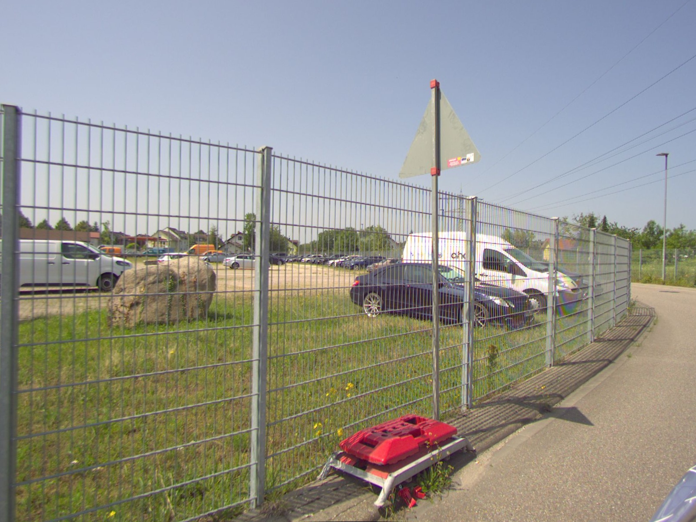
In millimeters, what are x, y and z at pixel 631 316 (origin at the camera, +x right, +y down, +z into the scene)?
(7611, 1434, 11440)

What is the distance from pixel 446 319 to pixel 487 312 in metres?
1.09

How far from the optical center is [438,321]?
9.56m

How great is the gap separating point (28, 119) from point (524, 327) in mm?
8181

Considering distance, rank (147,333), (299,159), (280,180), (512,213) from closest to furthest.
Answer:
(280,180) → (299,159) → (512,213) → (147,333)

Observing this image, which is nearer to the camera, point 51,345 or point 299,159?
point 299,159

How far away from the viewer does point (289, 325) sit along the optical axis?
29.3 feet

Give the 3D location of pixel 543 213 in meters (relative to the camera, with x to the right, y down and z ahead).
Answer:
(2.63, -0.61, 5.74)

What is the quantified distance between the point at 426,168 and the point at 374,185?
83cm

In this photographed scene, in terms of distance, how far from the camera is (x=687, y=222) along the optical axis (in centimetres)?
6444

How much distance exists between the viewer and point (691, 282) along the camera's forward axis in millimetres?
23833

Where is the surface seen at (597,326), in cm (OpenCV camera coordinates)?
(536, 134, 917)

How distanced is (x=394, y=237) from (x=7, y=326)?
360 inches

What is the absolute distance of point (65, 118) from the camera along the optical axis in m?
2.02

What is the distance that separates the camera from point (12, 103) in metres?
1.90

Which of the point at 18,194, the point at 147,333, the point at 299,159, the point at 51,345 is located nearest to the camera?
the point at 18,194

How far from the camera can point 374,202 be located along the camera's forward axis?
3294mm

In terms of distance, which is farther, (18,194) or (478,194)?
(478,194)

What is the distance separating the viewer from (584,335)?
27.1 ft

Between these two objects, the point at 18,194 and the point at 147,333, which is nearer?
the point at 18,194

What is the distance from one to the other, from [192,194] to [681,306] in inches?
664

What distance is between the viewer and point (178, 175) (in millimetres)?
2334

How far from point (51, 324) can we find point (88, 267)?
8.04 m
